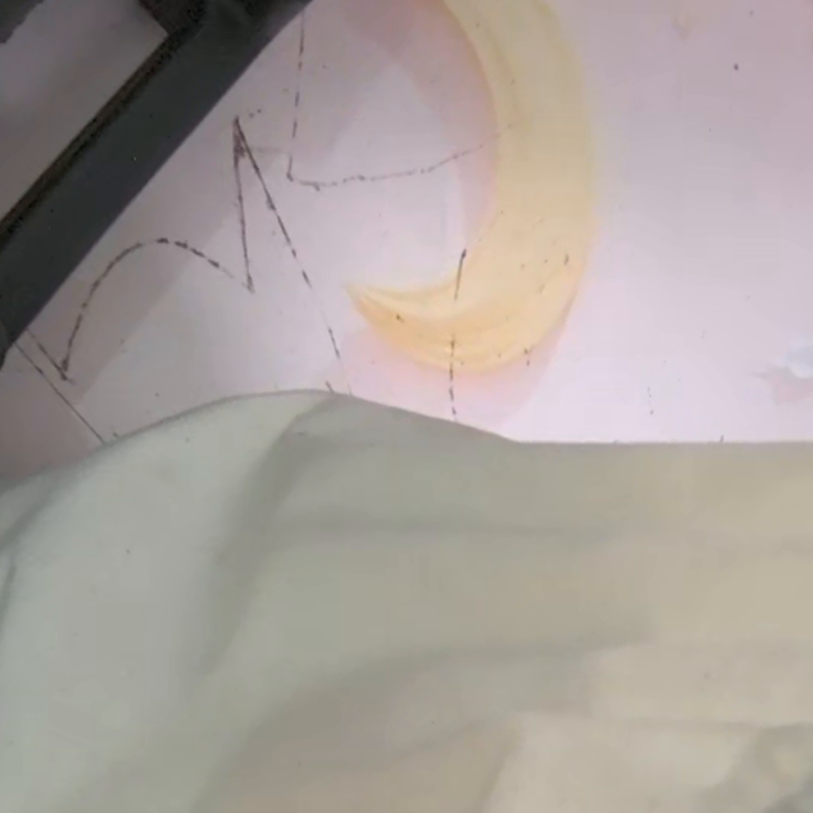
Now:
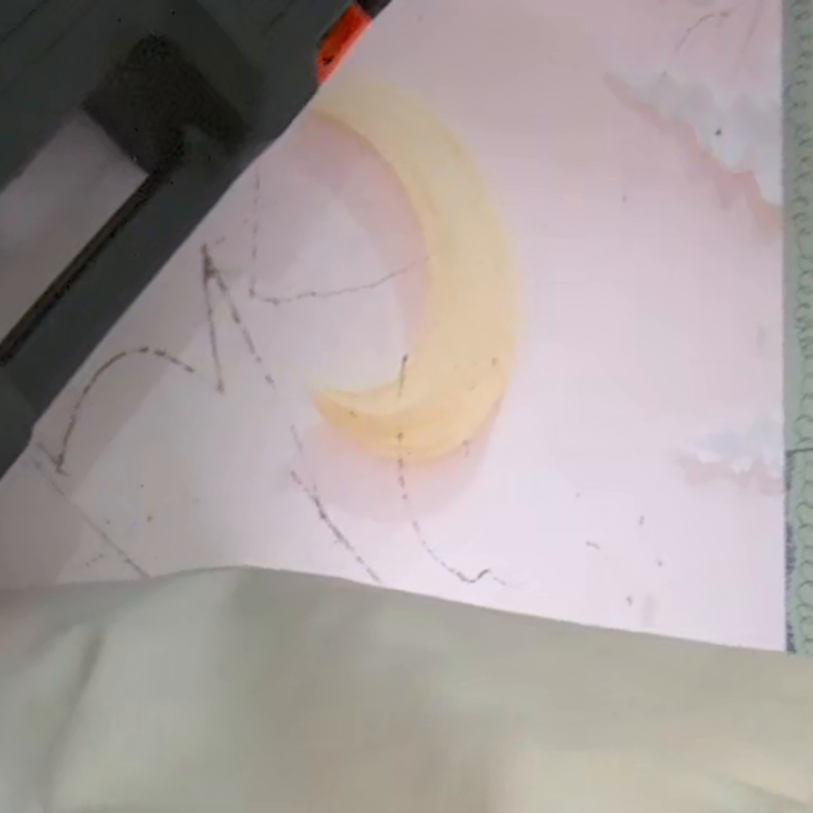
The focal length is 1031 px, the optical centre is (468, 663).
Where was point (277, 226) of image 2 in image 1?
[323, 96]
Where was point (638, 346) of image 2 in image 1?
[735, 242]
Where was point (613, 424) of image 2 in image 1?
[699, 332]
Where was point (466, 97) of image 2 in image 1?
out of view
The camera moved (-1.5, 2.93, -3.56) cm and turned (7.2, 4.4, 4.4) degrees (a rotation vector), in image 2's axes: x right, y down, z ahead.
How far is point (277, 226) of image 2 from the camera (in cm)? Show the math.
Match in image 1: (323, 96)
Lens distortion: small, but non-square pixels can throw off triangulation
Estimated depth ~ 41.3 cm
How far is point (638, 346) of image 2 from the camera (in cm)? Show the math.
Match in image 1: (735, 242)
Lens distortion: small, but non-square pixels can throw off triangulation
Estimated depth ~ 58.4 cm
